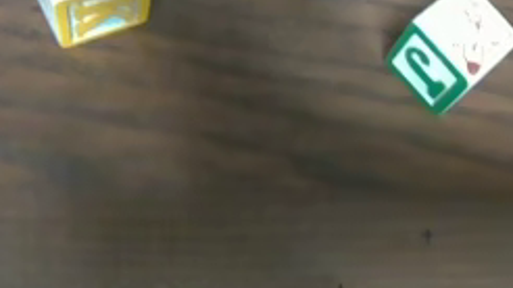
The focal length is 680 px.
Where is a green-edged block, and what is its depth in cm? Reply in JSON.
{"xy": [438, 82], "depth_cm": 23.9}
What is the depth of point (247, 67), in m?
0.238
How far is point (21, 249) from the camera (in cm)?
20.0
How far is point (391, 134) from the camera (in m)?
0.247
